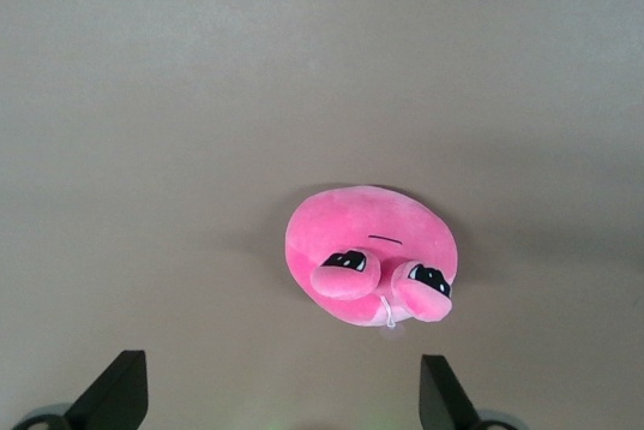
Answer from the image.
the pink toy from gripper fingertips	26.8 cm
